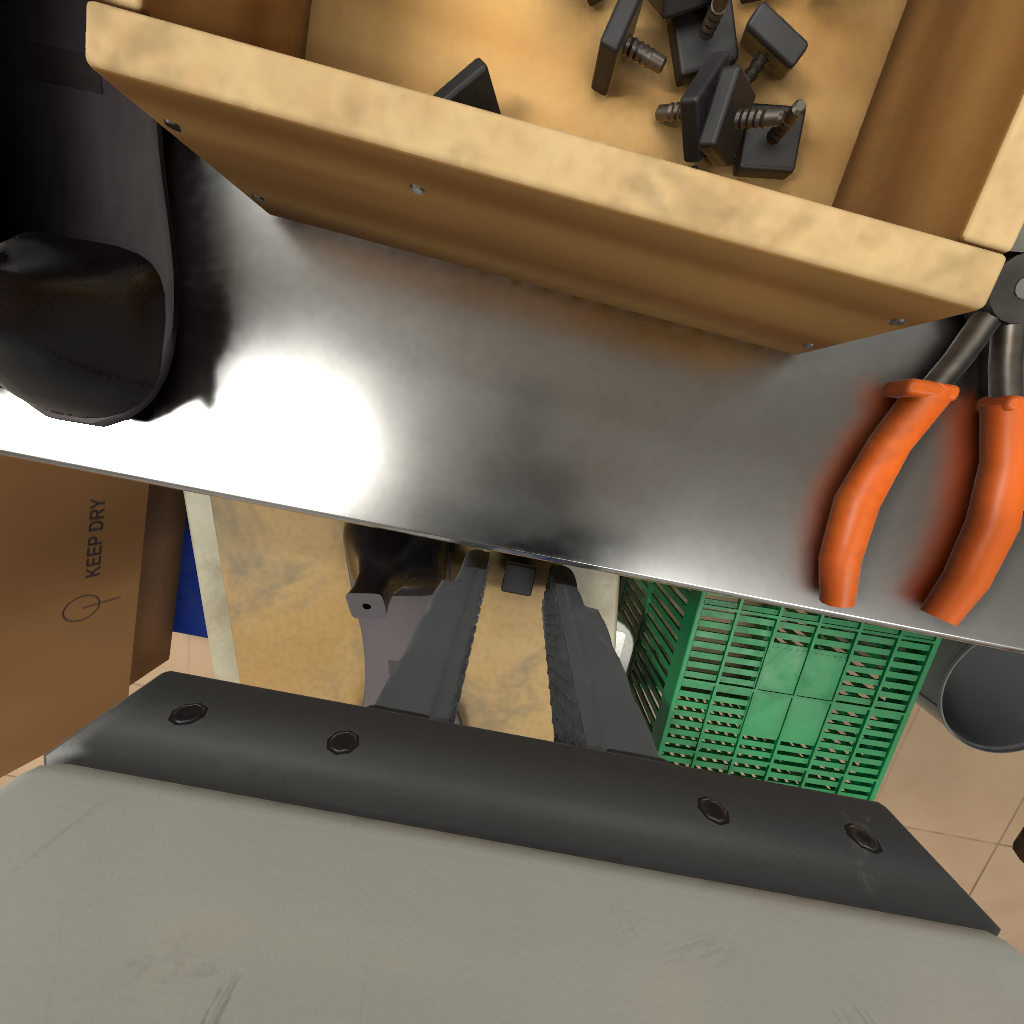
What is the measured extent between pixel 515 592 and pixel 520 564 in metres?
0.014

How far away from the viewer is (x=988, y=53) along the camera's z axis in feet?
0.264

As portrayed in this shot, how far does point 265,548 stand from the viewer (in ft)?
0.719

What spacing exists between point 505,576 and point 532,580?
0.044 ft

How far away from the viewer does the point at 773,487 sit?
142mm

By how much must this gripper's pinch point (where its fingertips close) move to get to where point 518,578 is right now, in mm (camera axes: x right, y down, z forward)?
(1, -1, -3)

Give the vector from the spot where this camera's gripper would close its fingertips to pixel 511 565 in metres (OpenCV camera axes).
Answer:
(-0.002, -0.008, -0.004)

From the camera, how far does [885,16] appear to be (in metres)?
0.108

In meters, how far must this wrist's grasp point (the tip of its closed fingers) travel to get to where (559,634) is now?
0.063

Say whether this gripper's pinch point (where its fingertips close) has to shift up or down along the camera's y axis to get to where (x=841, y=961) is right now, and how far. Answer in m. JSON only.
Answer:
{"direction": "down", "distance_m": 0.017}

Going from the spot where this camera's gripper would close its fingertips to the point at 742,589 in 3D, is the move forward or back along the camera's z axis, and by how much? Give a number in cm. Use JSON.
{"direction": "back", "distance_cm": 5.5}

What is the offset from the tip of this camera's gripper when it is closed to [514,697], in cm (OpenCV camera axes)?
(-0.1, 7.1, 2.9)

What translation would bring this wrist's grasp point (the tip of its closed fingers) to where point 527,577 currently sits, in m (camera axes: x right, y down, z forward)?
(0.005, -0.002, -0.003)

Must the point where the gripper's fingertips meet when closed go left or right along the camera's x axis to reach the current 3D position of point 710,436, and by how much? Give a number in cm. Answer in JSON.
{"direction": "right", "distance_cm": 6.4}

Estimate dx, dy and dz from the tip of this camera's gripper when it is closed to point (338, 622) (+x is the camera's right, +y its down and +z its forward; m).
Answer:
(-0.097, 0.027, 0.022)

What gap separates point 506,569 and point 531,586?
0.015 meters

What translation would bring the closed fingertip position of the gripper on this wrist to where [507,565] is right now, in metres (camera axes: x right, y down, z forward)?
(-0.004, -0.008, -0.004)

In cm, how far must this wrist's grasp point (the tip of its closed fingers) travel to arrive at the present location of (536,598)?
2.3

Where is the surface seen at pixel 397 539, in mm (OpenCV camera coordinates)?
(-52, 12, 187)

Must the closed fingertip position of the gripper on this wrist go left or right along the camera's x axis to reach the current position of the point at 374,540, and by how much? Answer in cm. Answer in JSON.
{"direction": "left", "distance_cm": 6.4}
